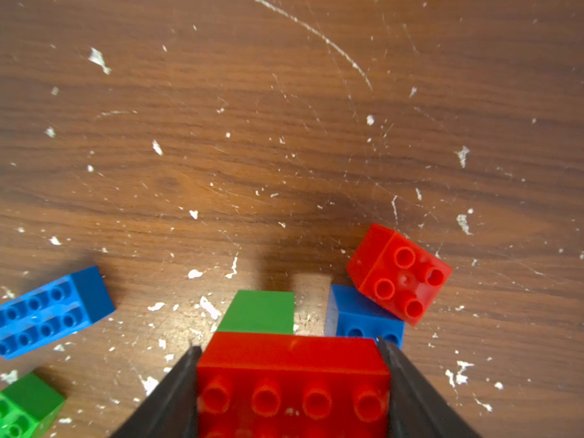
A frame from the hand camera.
<question>Approaching the small blue brick @ (61, 307) to sweep it over to the green square brick @ (261, 311): come at it from the right or left, in camera terms?</question>
<answer>left</answer>
<question>If a hook dragged the small blue brick @ (61, 307) horizontally until it reached the nearer side edge of the picture, would it move right or left?</question>
<answer>left</answer>
